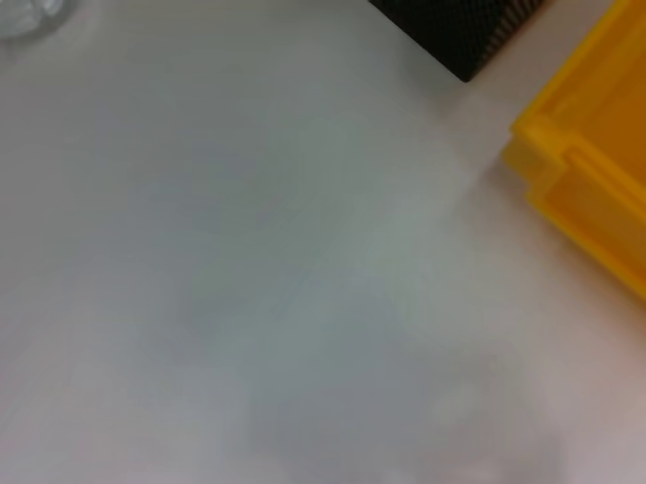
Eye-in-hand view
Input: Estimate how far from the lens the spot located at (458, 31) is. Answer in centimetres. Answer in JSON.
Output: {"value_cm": 19.4}
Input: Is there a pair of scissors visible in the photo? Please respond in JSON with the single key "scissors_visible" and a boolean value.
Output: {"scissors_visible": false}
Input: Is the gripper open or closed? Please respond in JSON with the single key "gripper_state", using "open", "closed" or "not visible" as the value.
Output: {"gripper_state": "not visible"}
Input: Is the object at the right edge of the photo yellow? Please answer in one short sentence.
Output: Yes, the object at the right edge is yellow.
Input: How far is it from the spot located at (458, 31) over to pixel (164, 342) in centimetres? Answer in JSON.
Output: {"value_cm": 13.9}
